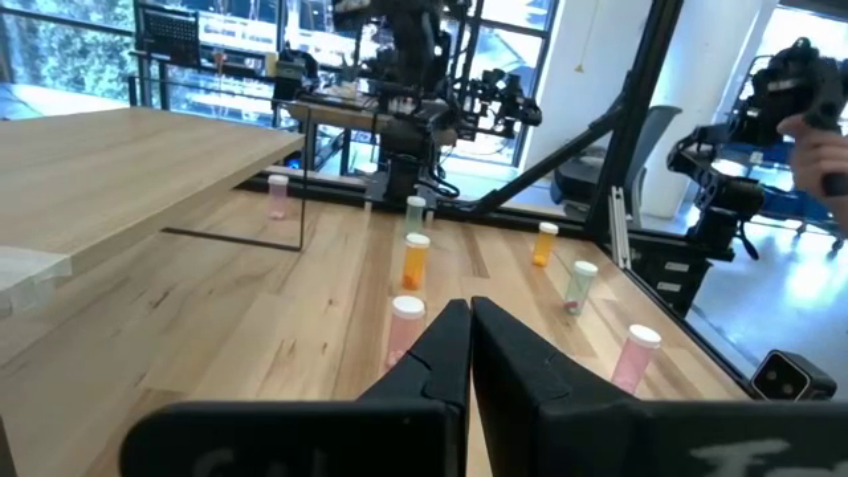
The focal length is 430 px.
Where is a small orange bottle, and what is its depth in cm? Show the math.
Location: (416, 240)
Edges: (413, 289), (418, 233)
Apparent span = √((418 - 413)² + (289 - 233)²) = 56 px
True span ≈ 6.9 cm
Distance = focal length × true span / apparent span = 430 × 6.9 / 56 = 53.0 cm
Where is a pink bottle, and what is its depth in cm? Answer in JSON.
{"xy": [643, 338], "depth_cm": 36.6}
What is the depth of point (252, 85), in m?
4.007
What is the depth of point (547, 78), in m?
4.248
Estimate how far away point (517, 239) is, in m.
0.739
